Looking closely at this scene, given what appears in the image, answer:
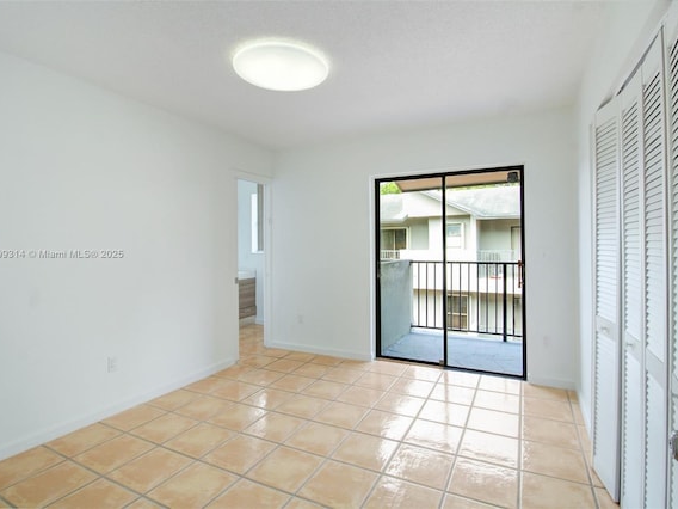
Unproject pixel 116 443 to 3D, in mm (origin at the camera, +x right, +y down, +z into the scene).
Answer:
(-1490, 1271, 2427)

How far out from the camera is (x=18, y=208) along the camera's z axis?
93.5 inches

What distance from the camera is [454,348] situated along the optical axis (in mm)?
4253

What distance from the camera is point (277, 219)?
4.62 m

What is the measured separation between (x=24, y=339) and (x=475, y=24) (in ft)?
11.2

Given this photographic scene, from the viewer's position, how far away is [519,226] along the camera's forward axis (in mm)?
3471

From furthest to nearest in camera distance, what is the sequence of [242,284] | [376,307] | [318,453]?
1. [242,284]
2. [376,307]
3. [318,453]

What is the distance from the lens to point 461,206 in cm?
377

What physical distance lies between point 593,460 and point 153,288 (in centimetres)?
345

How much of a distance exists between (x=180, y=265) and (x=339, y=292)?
5.74 ft

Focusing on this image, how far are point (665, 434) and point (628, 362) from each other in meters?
0.50

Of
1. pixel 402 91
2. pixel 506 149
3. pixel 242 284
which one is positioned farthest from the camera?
pixel 242 284

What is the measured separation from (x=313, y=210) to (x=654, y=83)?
3.51 m

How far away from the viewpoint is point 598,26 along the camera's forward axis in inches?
76.6

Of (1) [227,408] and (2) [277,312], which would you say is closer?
(1) [227,408]

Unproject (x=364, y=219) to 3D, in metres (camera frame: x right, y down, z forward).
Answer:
(0.30, -0.41, 4.05)

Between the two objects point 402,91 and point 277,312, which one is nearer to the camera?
point 402,91

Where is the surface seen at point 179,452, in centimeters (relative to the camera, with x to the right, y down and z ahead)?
(-101, 126, 230)

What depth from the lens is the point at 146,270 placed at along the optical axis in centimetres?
313

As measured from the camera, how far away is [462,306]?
186 inches

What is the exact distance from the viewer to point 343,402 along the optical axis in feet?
9.81

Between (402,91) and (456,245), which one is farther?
(456,245)

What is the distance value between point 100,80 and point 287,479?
3037mm
